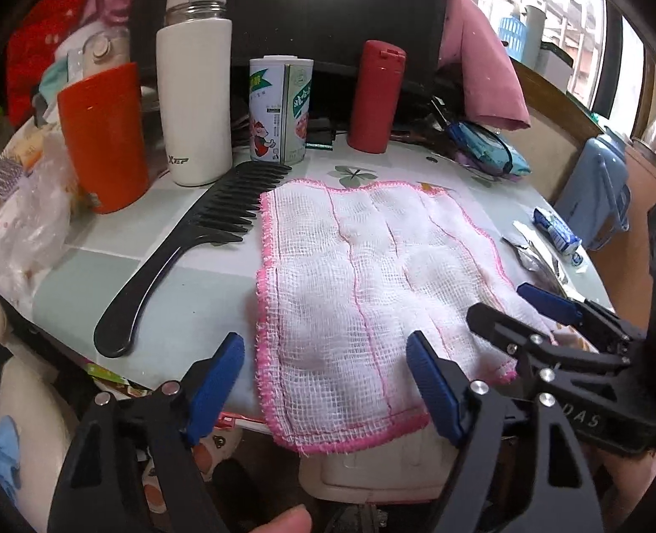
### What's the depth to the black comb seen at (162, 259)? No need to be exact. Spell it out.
Fifteen centimetres.

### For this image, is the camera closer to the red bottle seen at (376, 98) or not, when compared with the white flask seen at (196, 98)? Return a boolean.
False

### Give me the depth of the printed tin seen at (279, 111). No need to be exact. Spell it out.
Twenty-two centimetres.

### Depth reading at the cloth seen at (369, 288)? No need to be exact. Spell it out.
Fourteen centimetres.

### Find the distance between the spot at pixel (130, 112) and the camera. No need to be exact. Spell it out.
Fifteen centimetres.

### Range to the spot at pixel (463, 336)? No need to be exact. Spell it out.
Thirteen centimetres.

